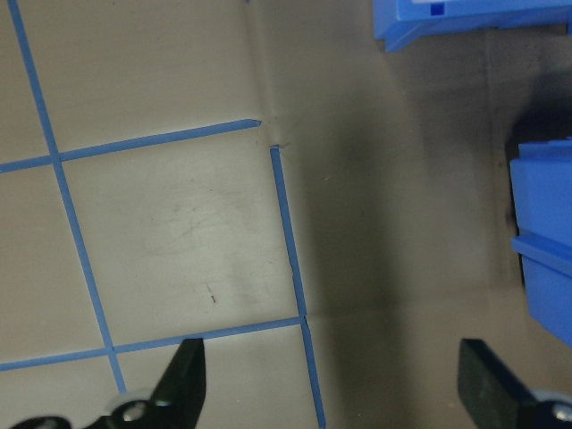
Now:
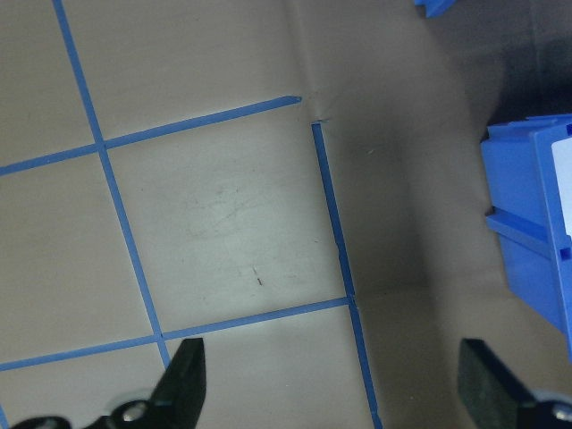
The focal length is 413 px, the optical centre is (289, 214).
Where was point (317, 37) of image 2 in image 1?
[279, 63]
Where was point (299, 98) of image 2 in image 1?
[259, 122]
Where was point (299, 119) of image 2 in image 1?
[258, 142]
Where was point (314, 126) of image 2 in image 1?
[272, 150]
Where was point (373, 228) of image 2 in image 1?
[326, 252]
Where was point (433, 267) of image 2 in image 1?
[383, 292]
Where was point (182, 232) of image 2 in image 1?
[137, 248]
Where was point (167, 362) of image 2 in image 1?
[118, 375]
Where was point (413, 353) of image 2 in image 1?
[361, 373]
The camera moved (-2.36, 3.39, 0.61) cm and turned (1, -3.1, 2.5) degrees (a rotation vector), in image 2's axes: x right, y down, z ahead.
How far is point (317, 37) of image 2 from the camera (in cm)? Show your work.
Same point in image 1: (279, 63)
Lens distortion: small
Without the rotation = (279, 63) rotated by (-1, 3.1, -2.5) degrees = (295, 71)
Disparity in y = 71 - 37 = 34 px
Pixels from centre = 71 - 214 = -143 px
Depth = (focal length * move down - pixels from centre * move ahead) / disparity = (413 * 3.39 - (-143) * 0.61) / 34 = (1400.07 - (-87.23)) / 34 = 1487.3 / 34 = 43.7 cm
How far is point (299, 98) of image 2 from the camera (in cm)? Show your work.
Same point in image 1: (259, 122)
Lens distortion: small
Without the rotation = (259, 122) rotated by (-1, 3.1, -2.5) degrees = (278, 131)
Disparity in y = 131 - 98 = 33 px
Pixels from centre = 131 - 214 = -83 px
Depth = (focal length * move down - pixels from centre * move ahead) / disparity = (413 * 3.39 - (-83) * 0.61) / 33 = (1400.07 - (-50.63)) / 33 = 1450.7 / 33 = 44.0 cm
